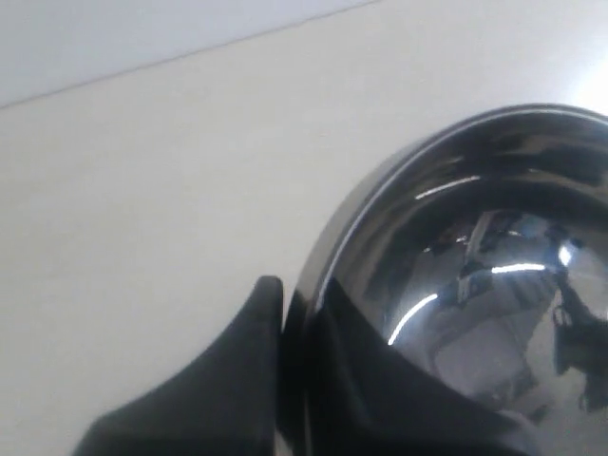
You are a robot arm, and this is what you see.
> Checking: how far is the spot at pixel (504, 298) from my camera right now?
6.6 in
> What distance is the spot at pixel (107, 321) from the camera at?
9.9 in
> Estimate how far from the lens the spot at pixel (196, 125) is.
12.5 in
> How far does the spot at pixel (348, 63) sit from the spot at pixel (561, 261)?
10.0 in
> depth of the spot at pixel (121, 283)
10.3 in
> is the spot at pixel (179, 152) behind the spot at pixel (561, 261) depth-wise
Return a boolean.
true
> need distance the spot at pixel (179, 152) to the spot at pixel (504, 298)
8.5 in
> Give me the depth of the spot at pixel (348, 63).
15.0 in
